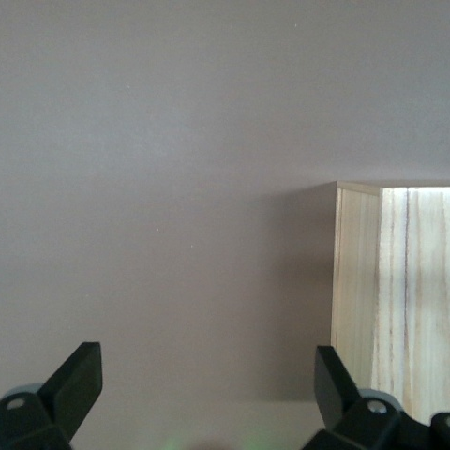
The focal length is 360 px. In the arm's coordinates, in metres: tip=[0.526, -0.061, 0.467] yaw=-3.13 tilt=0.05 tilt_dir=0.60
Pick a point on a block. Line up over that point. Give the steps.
Block: pixel (429, 322)
Where the gripper would land: (236, 233)
Offset right in the picture: about 0.232 m
Offset up in the picture: about -0.082 m
Picture right, in the arm's axes = (cos(yaw), sin(yaw)) = (cos(-3.13), sin(-3.13)) = (-1.000, -0.012)
Picture up, in the arm's axes = (-sin(yaw), cos(yaw)) = (0.012, -1.000)
Move = offset right * picture right + offset up * picture up = 0.232 * (-1.000, -0.012) + (-0.082) * (0.012, -1.000) = (-0.233, 0.079) m
New position = tip + move = (0.526, -0.061) + (-0.233, 0.079) = (0.293, 0.018) m
Length of the move = sqrt((-0.233)^2 + 0.079^2) = 0.246 m
Already lined up (within 0.02 m)? 0.246 >= 0.02, so no
